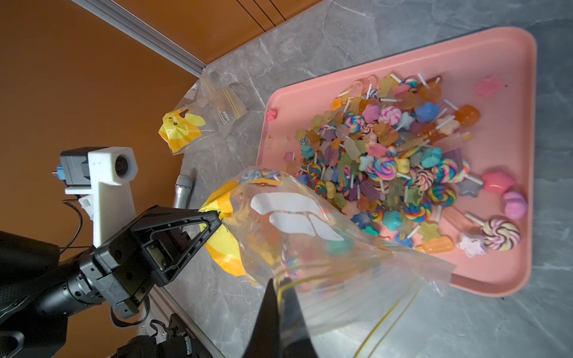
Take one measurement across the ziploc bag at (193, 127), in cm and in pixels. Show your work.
True size ≈ 20.6 cm
Opposite edges: (171, 151), (230, 89)
Apparent size = √((230 − 171)² + (151 − 89)²) = 86 px
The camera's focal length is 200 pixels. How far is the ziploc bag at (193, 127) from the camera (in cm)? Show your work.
Distance from the camera = focal length × true size ÷ apparent size = 200 × 20.6 ÷ 86 = 47.9 cm
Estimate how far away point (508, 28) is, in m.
0.219
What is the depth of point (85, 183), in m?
0.187
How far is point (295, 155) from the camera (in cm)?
38.5
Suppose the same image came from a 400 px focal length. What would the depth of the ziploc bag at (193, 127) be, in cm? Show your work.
Distance from the camera = focal length × true size ÷ apparent size = 400 × 20.6 ÷ 86 = 95.8 cm
